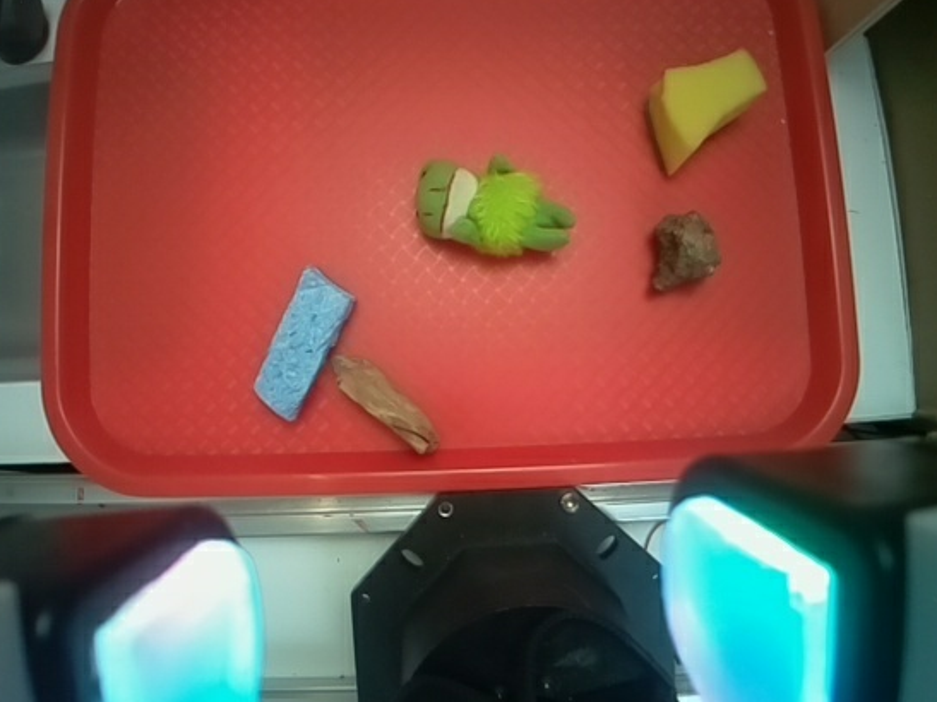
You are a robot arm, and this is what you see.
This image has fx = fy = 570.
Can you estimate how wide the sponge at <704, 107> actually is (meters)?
I'd say 0.038 m.
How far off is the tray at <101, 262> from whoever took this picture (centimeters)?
Depth: 27.6 cm.
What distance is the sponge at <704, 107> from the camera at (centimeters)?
About 26.7 cm from the camera.
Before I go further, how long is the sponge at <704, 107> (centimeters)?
It measures roughly 6.2 cm.
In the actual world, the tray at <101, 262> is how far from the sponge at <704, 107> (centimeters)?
I get 30.8 cm.
